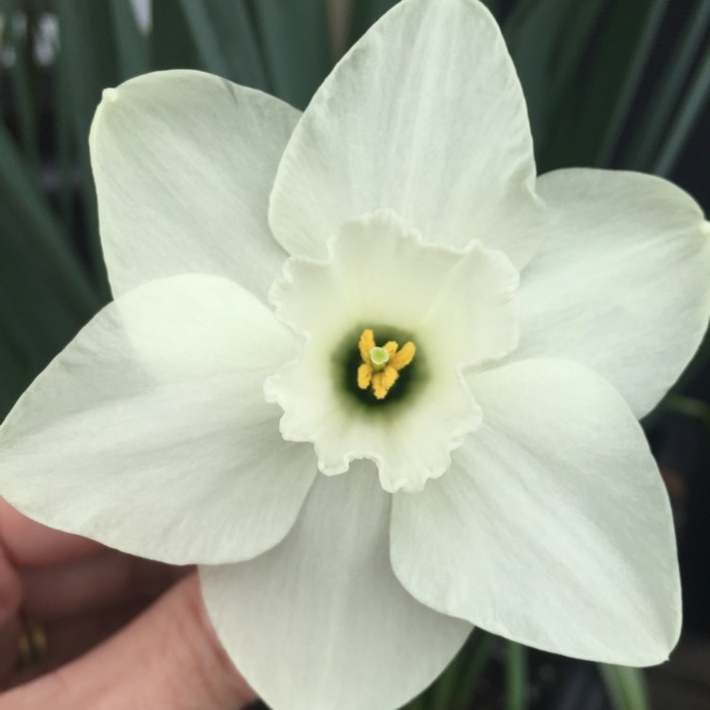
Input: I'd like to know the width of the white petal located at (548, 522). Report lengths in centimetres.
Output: 3.3 cm
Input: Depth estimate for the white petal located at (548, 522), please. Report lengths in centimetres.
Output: 14.4 cm
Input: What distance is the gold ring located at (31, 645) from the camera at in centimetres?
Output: 22.1 cm
